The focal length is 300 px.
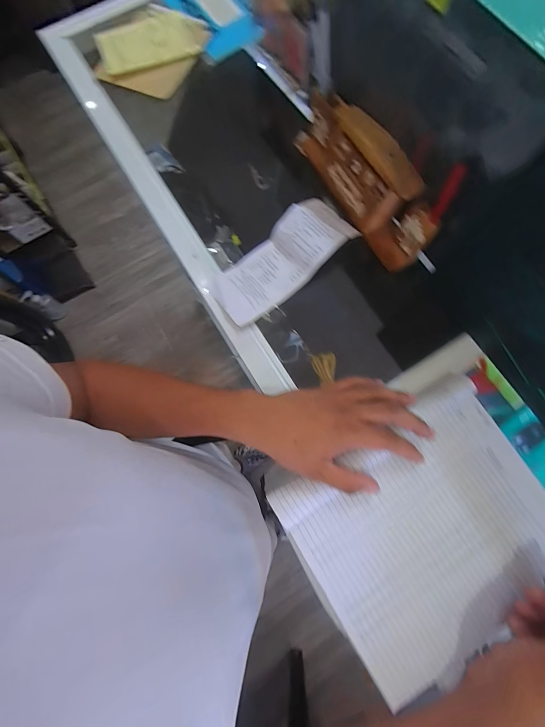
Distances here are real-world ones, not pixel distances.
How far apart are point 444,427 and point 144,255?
5.431 feet

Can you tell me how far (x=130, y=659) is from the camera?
151mm

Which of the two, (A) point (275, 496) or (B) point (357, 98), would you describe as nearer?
(A) point (275, 496)

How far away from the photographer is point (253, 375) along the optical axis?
37.7cm

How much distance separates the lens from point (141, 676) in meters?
0.151

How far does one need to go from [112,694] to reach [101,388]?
0.253 meters

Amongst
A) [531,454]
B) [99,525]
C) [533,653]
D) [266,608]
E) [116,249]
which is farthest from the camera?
[116,249]

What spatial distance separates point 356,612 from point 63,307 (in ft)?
5.533

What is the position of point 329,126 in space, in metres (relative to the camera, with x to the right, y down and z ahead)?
(0.073, -0.301, 0.376)

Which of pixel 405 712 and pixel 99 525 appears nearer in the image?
pixel 99 525

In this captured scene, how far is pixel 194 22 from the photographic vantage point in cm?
48.1

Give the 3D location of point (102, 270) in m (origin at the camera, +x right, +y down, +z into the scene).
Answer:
(-0.914, -0.501, 1.589)

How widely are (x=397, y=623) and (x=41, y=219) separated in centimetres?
179.9

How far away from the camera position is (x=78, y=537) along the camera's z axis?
0.166 metres

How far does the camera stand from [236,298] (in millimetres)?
377

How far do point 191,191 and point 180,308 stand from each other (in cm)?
88.8

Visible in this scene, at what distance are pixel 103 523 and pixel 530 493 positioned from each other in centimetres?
39.6

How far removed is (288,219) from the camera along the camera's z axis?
37.7 cm

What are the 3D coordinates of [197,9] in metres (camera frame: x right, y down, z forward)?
(-0.122, -0.574, 0.480)

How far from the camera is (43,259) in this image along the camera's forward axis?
1393 mm

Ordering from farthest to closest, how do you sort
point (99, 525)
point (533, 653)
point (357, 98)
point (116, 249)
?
1. point (116, 249)
2. point (357, 98)
3. point (533, 653)
4. point (99, 525)

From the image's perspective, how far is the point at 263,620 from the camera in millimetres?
1167

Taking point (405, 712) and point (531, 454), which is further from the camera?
point (531, 454)
